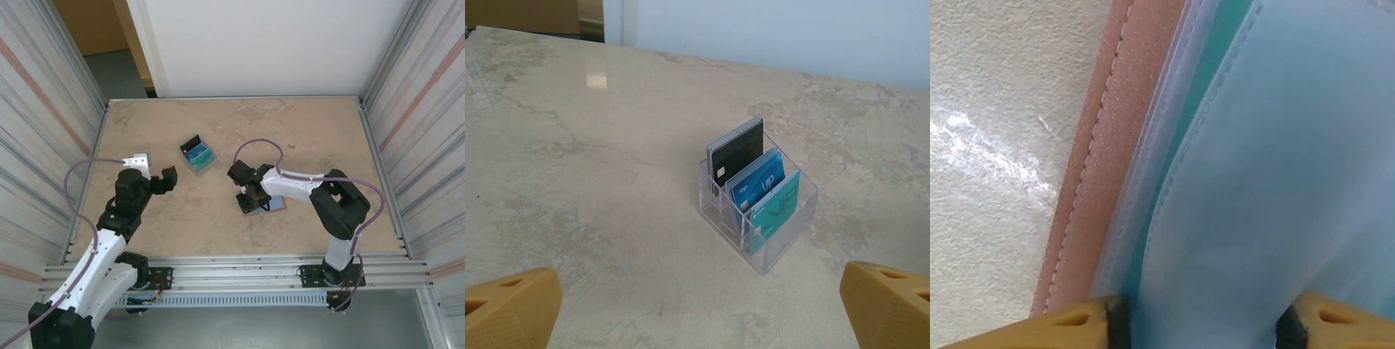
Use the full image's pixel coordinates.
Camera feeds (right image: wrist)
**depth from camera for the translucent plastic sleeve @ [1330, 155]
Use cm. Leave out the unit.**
8.2

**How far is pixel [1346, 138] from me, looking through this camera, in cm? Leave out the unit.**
8.1

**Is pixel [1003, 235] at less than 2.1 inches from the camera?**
no

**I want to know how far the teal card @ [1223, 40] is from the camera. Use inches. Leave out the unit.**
3.2

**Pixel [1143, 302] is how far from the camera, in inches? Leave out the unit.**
3.8

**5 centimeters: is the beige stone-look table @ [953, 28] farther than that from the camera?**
yes

